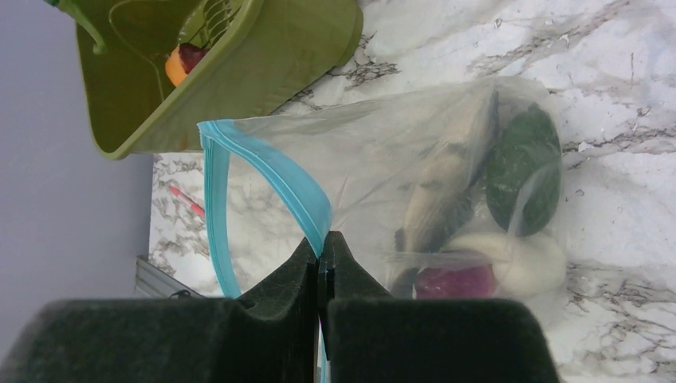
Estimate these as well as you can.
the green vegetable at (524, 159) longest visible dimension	0.10 m
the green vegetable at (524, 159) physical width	0.06 m
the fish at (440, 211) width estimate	0.05 m
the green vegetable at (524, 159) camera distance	0.28 m
